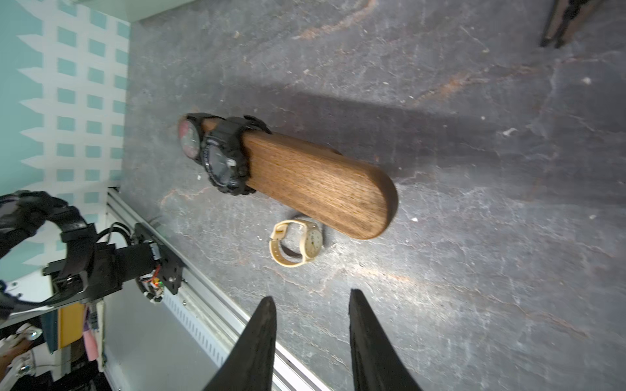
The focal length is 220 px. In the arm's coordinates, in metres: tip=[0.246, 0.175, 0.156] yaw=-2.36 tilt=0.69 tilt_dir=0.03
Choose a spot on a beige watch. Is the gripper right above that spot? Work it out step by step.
Beige watch: at (311, 235)
Where the gripper would land: (385, 241)
Offset right in the image ≈ -0.075 m
Offset up in the image ≈ 0.001 m
Image right, in the arm's axes = (cos(yaw), sin(yaw)) = (cos(-2.36), sin(-2.36)) = (-0.710, -0.704)
Image up, in the arm's axes = (-sin(yaw), cos(yaw)) = (0.704, -0.710)
Move = offset right · image right + offset up · image up = -0.075 · (-0.710, -0.704) + 0.001 · (0.704, -0.710) = (0.054, 0.052) m
Goal = tip + move = (0.246, 0.175) + (0.054, 0.052) = (0.300, 0.227) m
Length of the move = √(0.054² + 0.052²) = 0.075 m
Lined up (within 0.02 m)? 0.075 ≥ 0.02, so no
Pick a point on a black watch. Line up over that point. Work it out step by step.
Black watch: at (225, 160)
Where the gripper would land: (385, 241)
Offset right in the image ≈ -0.116 m
Offset up in the image ≈ 0.072 m
Image right, in the arm's axes = (cos(yaw), sin(yaw)) = (cos(-2.36), sin(-2.36)) = (-0.710, -0.704)
Image up, in the arm's axes = (-sin(yaw), cos(yaw)) = (0.704, -0.710)
Move = offset right · image right + offset up · image up = -0.116 · (-0.710, -0.704) + 0.072 · (0.704, -0.710) = (0.133, 0.031) m
Goal = tip + move = (0.246, 0.175) + (0.133, 0.031) = (0.379, 0.206) m
Length of the move = √(0.133² + 0.031²) = 0.137 m
Lined up before moving (within 0.02 m)? 0.137 ≥ 0.02, so no
